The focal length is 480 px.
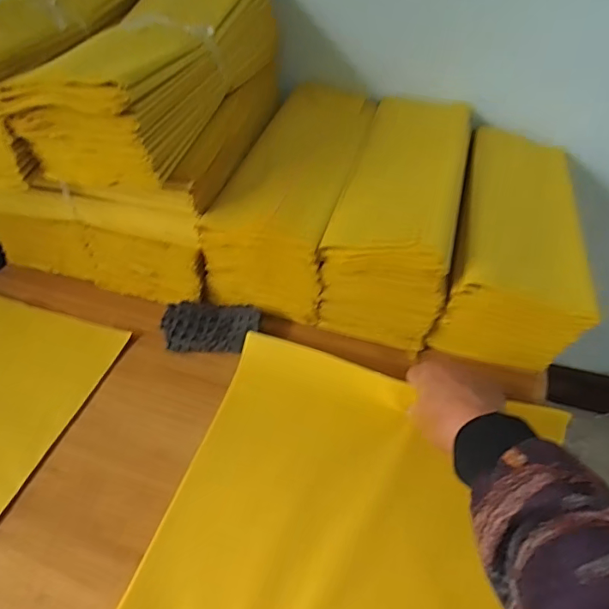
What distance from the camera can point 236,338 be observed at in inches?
20.40

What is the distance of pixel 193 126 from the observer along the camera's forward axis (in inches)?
18.89

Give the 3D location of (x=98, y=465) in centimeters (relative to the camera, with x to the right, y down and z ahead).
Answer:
(-18.8, 14.7, 43.7)

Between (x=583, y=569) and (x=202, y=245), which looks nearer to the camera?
(x=583, y=569)

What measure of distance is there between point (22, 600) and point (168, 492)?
12.6cm

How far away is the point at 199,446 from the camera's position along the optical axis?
1.465ft

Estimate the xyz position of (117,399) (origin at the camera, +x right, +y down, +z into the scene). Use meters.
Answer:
(-0.189, 0.096, 0.484)

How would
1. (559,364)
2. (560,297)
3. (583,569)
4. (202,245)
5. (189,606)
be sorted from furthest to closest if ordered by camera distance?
(559,364)
(202,245)
(560,297)
(189,606)
(583,569)

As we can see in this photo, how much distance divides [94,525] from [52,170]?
1.113 feet

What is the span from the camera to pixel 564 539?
260 mm

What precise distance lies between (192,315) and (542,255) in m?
0.371

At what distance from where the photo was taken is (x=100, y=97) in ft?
1.298

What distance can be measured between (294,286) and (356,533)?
24.3cm

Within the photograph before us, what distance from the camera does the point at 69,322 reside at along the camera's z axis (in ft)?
1.845

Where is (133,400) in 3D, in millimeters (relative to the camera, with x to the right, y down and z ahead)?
(-172, 97, 481)

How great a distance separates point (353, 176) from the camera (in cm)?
52.1

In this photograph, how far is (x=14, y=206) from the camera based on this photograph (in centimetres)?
54.5

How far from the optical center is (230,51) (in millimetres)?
522

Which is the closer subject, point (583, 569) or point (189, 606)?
point (583, 569)

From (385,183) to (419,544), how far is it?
34.4cm

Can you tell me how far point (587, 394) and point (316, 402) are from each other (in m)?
0.751

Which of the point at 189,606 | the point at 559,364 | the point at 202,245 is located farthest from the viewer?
the point at 559,364
